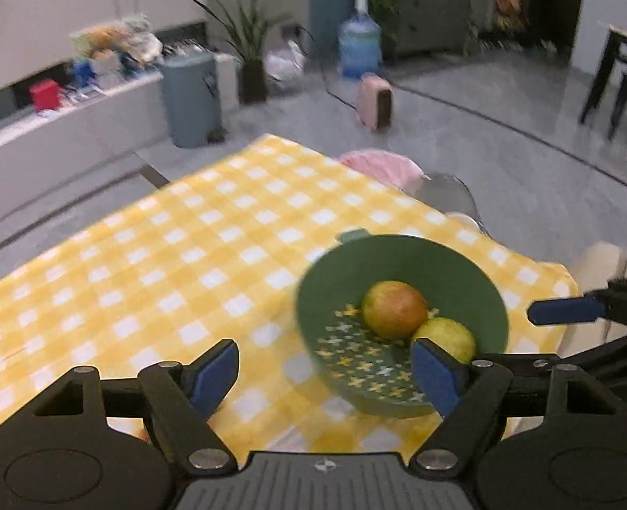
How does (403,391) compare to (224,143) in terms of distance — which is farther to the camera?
(224,143)

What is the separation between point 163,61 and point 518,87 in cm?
255.7

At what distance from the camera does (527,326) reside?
0.40 metres

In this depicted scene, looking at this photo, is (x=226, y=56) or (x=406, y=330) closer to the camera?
(x=406, y=330)

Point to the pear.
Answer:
(445, 339)

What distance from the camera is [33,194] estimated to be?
1.38 metres

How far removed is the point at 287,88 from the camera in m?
2.22

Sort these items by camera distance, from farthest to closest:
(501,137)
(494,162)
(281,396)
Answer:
1. (501,137)
2. (494,162)
3. (281,396)

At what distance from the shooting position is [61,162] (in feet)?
4.66

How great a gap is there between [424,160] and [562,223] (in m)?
0.64

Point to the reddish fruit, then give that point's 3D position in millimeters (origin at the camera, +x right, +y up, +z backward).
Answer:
[394,310], at (78, -53, -365)

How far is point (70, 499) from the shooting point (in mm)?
41

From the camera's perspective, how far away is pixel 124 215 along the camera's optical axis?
1.895 feet

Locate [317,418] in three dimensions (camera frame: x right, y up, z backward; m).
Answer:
(0.003, -0.151, -0.337)

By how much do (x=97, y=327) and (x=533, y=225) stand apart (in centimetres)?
135.7

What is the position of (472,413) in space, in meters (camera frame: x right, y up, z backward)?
(0.035, -0.035, -0.076)

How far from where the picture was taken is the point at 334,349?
0.40 m

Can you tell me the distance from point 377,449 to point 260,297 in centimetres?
22.1

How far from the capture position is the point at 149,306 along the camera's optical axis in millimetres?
439
